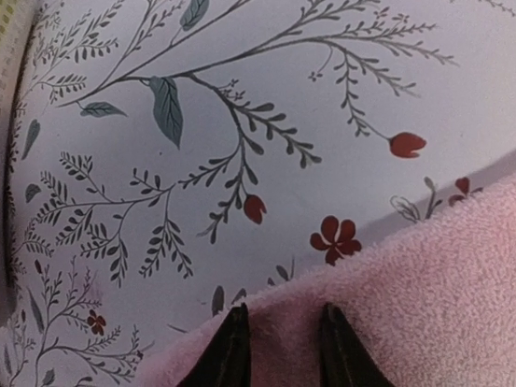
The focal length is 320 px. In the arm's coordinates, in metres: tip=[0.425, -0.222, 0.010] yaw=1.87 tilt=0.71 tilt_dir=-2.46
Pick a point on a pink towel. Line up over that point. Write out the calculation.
Pink towel: at (469, 298)
Spot straight below the gripper: (289, 315)
Offset right in the picture ≈ 0.058 m
Offset up in the picture ≈ 0.005 m
Picture right, in the arm's axes = (cos(yaw), sin(yaw)) = (cos(1.87), sin(1.87)) = (-0.295, 0.956)
Picture up, in the arm's axes = (-sin(yaw), cos(yaw)) = (-0.956, -0.295)
Move = offset right × picture right + offset up × picture up = 0.058 × (-0.295, 0.956) + 0.005 × (-0.956, -0.295) = (-0.022, 0.054) m
Goal = tip + move = (0.425, -0.222) + (-0.022, 0.054) = (0.403, -0.168) m
Distance to move = √((-0.022)² + 0.054²) = 0.058 m
Lined up before moving (within 0.02 m)? 0.058 ≥ 0.02, so no
